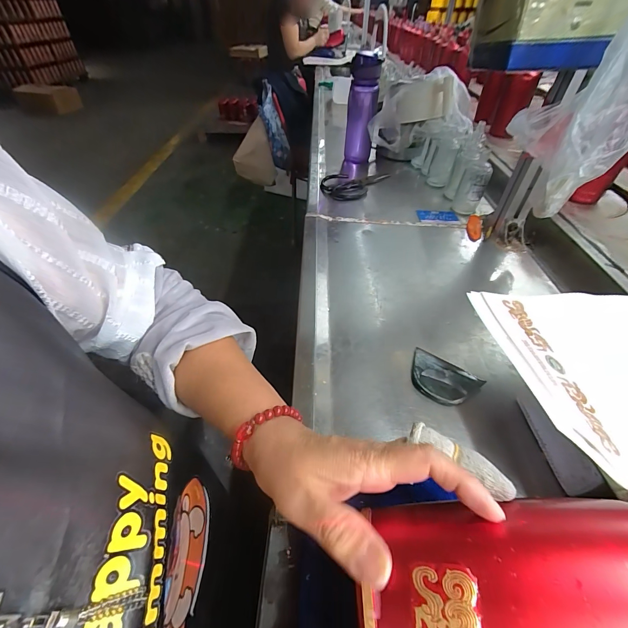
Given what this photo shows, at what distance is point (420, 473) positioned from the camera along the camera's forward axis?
18.1 centimetres

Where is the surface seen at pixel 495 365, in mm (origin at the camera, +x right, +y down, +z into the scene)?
(231, 65, 402)

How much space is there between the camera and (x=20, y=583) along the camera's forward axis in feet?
0.417

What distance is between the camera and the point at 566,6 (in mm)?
370

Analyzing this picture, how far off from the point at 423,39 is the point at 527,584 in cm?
236.8

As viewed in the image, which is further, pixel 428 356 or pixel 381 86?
pixel 381 86

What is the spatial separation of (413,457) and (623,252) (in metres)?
0.666

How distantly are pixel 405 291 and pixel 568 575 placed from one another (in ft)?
2.032

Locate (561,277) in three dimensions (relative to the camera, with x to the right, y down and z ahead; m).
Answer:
(0.431, -0.063, 0.550)

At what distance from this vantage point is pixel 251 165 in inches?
54.86

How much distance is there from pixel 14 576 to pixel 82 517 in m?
0.027

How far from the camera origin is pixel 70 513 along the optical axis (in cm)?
14.5

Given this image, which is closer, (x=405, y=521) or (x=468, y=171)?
(x=405, y=521)

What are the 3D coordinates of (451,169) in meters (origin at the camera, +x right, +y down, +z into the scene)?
(0.327, -0.343, 0.752)

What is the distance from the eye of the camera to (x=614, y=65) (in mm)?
347

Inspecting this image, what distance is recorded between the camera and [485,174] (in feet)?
2.130

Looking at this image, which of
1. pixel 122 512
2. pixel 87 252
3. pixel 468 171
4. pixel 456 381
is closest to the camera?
pixel 122 512

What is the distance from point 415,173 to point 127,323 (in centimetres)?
82.5

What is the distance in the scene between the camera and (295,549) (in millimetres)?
241

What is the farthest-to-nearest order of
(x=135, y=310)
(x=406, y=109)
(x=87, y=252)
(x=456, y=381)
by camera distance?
(x=406, y=109) > (x=456, y=381) > (x=135, y=310) > (x=87, y=252)

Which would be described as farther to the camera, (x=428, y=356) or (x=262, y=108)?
(x=262, y=108)

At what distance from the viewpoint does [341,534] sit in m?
0.159

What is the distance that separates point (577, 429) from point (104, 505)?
1.107 feet
